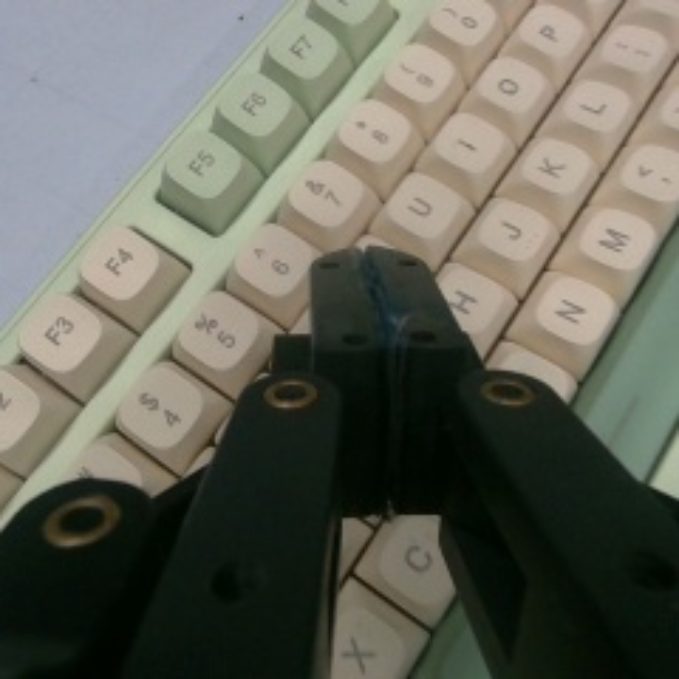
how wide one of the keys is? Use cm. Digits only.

1.6

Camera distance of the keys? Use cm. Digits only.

12.9

